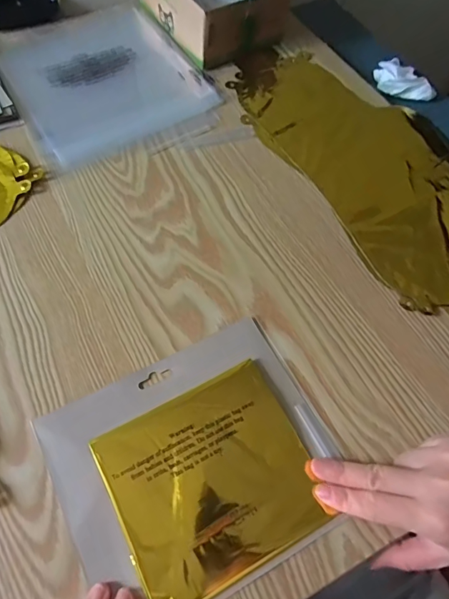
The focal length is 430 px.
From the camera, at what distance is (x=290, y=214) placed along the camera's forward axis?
1.442ft

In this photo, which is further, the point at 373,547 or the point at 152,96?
the point at 152,96

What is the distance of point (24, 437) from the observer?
1.048ft

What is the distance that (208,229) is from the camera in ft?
1.394

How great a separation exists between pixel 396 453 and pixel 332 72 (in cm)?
45.6

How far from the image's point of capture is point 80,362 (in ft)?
1.156

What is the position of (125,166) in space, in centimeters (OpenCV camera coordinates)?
(-10.7, -14.4, 45.8)

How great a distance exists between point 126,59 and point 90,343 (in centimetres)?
39.6

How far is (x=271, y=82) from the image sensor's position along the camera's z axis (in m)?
0.545

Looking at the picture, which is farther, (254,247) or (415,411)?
(254,247)

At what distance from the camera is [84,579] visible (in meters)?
0.282

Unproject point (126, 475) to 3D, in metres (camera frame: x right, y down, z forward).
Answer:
(-0.070, 0.125, 0.306)

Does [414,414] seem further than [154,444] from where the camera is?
Yes

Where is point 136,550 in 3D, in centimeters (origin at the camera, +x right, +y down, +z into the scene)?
(-5.9, 16.7, 28.9)

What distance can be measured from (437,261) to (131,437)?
0.311 metres

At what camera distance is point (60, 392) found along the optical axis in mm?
338

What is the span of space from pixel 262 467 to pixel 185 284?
0.166 metres

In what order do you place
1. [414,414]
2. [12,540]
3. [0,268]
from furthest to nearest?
[0,268]
[414,414]
[12,540]

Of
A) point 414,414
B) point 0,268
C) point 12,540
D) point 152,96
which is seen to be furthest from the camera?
point 152,96

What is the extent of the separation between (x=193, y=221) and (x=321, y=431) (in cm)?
22.5

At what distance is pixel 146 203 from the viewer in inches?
17.23

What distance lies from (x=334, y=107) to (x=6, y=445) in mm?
493

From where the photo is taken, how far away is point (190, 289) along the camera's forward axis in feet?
1.280
